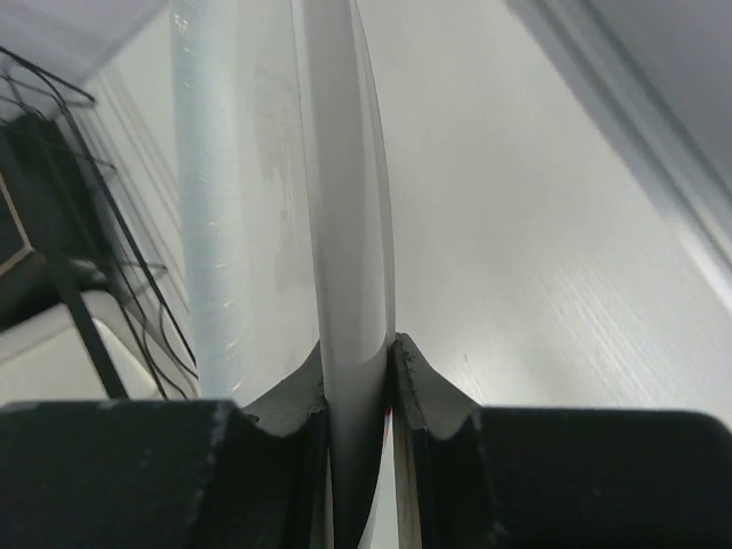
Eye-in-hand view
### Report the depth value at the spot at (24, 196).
43.4 cm.

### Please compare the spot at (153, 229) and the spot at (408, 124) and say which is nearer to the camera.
The spot at (408, 124).

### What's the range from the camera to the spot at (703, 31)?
30.4 cm.

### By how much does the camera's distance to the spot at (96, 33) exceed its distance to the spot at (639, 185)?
11.2 cm.

